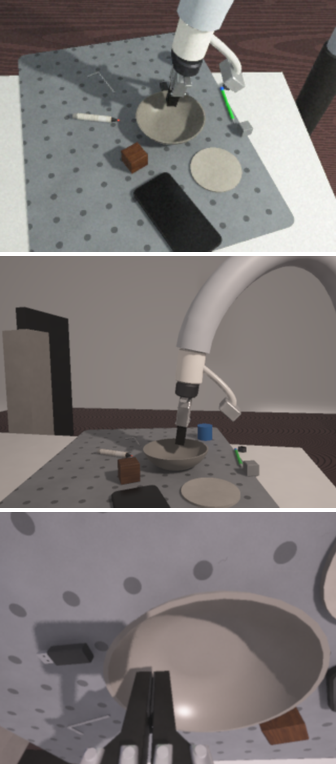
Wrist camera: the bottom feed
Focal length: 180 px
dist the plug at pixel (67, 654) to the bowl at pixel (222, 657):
13 centimetres
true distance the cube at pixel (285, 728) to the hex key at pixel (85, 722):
23 centimetres
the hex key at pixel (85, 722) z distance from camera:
24 centimetres
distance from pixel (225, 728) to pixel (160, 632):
11 centimetres
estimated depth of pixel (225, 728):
16 centimetres
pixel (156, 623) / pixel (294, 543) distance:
9 centimetres
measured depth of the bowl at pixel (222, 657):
15 centimetres
